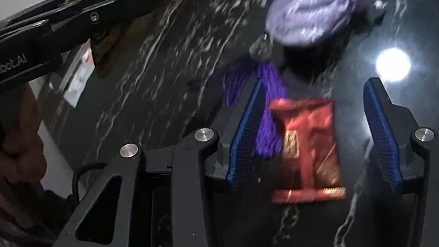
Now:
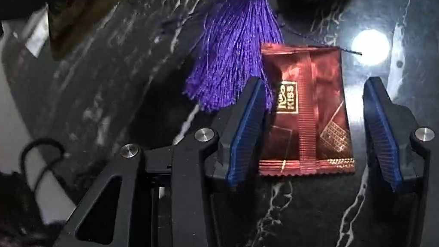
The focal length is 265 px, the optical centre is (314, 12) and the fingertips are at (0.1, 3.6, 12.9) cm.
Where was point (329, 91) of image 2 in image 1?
[323, 137]
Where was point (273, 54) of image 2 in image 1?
[279, 109]
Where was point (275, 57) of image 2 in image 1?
[280, 112]
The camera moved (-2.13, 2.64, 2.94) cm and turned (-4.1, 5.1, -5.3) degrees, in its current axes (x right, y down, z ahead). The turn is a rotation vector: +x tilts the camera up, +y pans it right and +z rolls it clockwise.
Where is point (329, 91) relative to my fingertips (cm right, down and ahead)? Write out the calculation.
Match in image 1: (323, 137)
Lens distortion: large, but it mostly cancels out here
With the camera's turn undone = (323, 137) rotated by (4.1, -5.1, 5.3) degrees = (289, 114)
Parallax in x = 289 − 329 = -40 px
Pixels from centre = 289 − 314 = -25 px
Depth = (focal length × move right − pixels from centre × move ahead) / parallax = (265 × (-2.13) − (-25) × 2.94) / (-40) = (-564.45 − (-73.5)) / (-40) = -490.95 / (-40) = 12.3 cm
Right of the camera = (x − centre x) × depth / focal length = (329 − 314) × 12.3 / 265 = 0.7 cm
Down from the camera = (y − centre y) × depth / focal length = (91 − 12) × 12.3 / 265 = 3.7 cm
From the fingertips = (right, down, depth) − fingertips = (0.7, 3.7, 12.3) − (0.1, 3.6, 12.9) = (0.6, 0.1, -0.6) cm
Between the fingers? yes
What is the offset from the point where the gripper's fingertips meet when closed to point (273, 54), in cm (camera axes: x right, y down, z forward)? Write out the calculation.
Match in image 1: (279, 109)
Lens distortion: too large to triangulate
Depth by eye ≈ 13.6 cm
Right of the camera = (x − centre x) × depth / focal length = (273 − 314) × 13.6 / 265 = -2.1 cm
Down from the camera = (y − centre y) × depth / focal length = (54 − 12) × 13.6 / 265 = 2.2 cm
From the fingertips = (right, down, depth) − fingertips = (-2.1, 2.2, 13.6) − (0.1, 3.6, 12.9) = (-2.2, -1.4, 0.7) cm
Between the fingers? maybe
